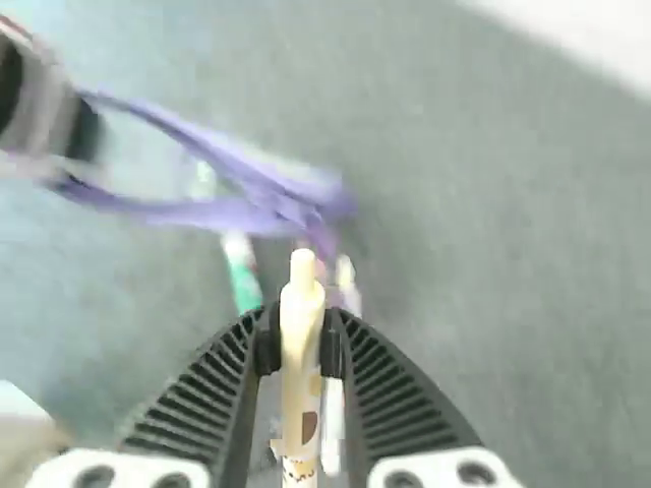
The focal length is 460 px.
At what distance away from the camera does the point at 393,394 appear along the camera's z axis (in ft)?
0.317

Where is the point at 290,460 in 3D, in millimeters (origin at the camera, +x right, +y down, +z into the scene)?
(-15, 71, 153)

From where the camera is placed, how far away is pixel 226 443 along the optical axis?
8.2 centimetres

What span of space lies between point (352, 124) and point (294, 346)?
0.312m

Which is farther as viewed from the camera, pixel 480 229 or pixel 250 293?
pixel 480 229

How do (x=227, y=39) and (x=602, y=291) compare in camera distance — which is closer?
(x=602, y=291)

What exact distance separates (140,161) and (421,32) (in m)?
0.290

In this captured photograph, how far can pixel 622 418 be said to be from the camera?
1.037 feet

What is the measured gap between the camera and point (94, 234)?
354 mm

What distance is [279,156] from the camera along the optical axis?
1.280 feet

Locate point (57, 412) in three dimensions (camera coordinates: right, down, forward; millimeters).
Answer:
(-184, 111, 304)

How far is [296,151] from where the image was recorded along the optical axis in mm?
392

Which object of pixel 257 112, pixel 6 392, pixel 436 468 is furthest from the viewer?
pixel 257 112

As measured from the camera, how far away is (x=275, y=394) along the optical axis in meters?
0.309

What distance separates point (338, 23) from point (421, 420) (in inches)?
17.26

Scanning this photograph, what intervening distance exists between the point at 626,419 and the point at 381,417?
306mm

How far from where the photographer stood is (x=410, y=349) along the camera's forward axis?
33.0 cm

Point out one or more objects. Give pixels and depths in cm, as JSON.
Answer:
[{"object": "cream pen", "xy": [302, 306], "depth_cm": 12.2}]
